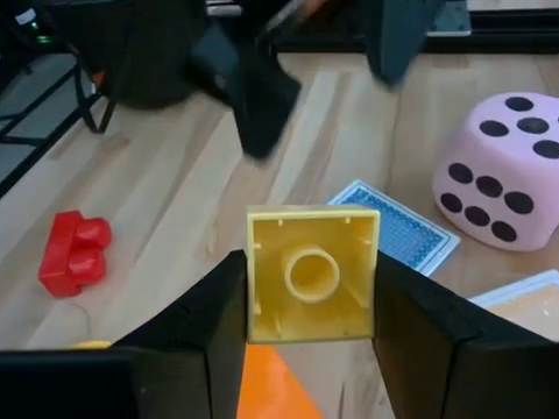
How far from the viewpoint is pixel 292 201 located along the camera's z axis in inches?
12.81

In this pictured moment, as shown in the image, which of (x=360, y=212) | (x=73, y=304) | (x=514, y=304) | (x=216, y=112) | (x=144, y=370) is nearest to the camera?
(x=144, y=370)

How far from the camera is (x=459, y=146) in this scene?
242 mm

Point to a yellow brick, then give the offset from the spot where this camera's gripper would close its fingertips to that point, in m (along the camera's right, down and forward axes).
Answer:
(311, 274), offset (-0.001, -0.002, -0.014)

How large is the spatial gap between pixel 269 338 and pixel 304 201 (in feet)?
0.761

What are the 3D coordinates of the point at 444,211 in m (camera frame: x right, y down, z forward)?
(0.122, 0.001, 0.282)

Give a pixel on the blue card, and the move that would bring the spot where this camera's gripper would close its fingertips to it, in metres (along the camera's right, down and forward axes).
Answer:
(395, 227), offset (0.072, -0.005, 0.160)

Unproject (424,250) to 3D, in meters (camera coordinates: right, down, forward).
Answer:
(0.096, 0.027, 0.254)

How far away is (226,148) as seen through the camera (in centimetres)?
38.6

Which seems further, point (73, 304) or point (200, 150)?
point (200, 150)

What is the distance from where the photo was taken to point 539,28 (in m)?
0.424

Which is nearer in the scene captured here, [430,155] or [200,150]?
[430,155]

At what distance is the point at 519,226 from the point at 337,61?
317mm

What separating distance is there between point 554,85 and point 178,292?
412mm

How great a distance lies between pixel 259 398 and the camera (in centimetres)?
19.5

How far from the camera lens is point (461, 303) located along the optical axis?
73mm

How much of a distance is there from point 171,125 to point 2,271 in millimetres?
216

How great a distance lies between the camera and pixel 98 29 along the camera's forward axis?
357 millimetres

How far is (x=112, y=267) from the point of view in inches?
11.97
